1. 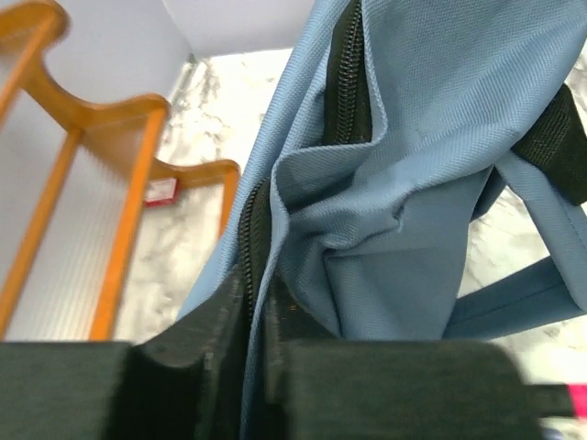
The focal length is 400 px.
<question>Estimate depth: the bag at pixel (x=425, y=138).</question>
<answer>Approx. 18.0 centimeters</answer>
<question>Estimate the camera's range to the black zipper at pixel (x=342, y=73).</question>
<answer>Approx. 14.4 centimeters</answer>
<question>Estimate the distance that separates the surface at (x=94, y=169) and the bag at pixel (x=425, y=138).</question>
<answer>Approx. 50.6 centimeters</answer>
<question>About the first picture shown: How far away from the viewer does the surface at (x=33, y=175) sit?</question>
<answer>Approx. 47.0 centimeters</answer>
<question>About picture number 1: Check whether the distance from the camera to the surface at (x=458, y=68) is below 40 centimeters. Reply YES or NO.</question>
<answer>YES</answer>
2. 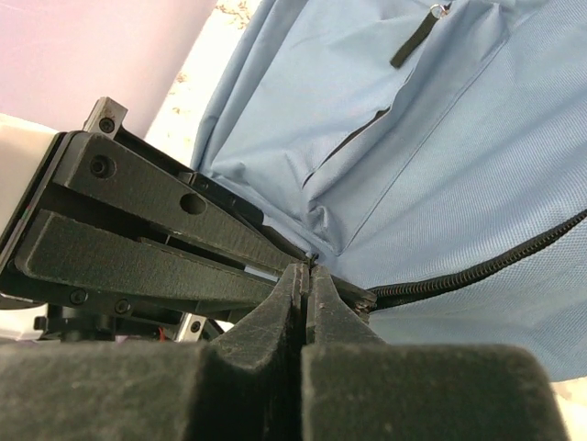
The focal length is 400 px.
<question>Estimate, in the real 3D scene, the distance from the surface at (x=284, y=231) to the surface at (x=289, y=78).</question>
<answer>Approx. 15.0 centimeters</answer>
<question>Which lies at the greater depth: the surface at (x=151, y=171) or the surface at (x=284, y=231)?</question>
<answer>The surface at (x=284, y=231)</answer>
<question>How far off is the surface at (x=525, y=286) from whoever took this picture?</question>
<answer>Approx. 15.8 centimeters</answer>
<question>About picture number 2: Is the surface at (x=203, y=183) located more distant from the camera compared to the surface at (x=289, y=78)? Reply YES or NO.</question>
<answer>NO</answer>
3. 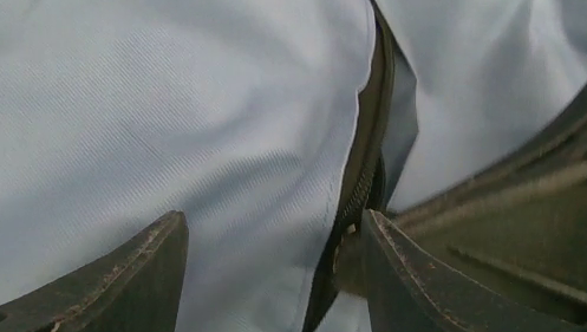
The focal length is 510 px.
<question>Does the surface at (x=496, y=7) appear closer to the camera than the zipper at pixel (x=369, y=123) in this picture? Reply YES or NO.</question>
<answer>NO</answer>
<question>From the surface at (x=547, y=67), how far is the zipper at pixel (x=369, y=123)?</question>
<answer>Approx. 12.0 centimeters</answer>
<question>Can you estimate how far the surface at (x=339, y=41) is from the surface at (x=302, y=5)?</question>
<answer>Approx. 2.1 centimeters</answer>
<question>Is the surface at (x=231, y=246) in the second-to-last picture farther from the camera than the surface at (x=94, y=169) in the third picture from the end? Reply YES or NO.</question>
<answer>NO</answer>
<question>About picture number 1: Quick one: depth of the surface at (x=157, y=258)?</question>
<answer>Approx. 55.7 centimeters</answer>
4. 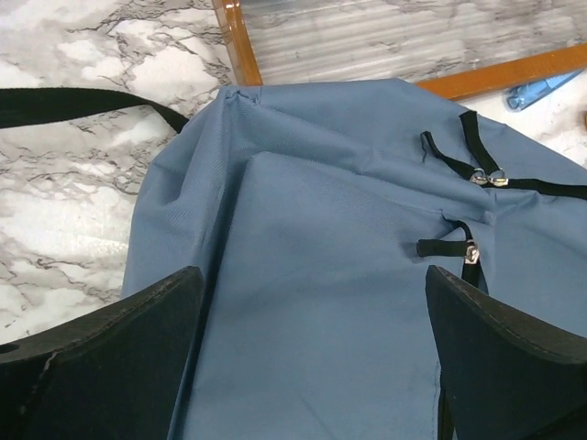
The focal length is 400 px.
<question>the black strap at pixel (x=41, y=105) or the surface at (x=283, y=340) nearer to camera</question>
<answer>The surface at (x=283, y=340)</answer>
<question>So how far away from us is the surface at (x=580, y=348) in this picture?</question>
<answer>Approx. 6.9 centimeters</answer>
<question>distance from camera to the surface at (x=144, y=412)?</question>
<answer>Approx. 10.4 centimeters</answer>
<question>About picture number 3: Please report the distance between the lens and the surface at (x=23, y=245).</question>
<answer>Approx. 17.8 centimeters</answer>
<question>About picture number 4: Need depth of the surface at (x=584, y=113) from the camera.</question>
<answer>Approx. 34.7 centimeters</answer>
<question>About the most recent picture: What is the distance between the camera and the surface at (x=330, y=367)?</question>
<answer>Approx. 22.5 centimeters</answer>
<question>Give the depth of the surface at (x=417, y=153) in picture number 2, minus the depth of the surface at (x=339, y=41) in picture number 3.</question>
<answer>9.9 centimeters</answer>
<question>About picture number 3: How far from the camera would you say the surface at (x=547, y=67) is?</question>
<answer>Approx. 26.0 centimeters</answer>
